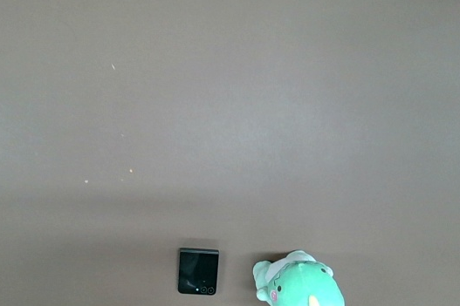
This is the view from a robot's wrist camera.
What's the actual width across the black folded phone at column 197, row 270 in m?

0.071 m

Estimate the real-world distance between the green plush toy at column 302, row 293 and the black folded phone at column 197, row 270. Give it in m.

0.220 m

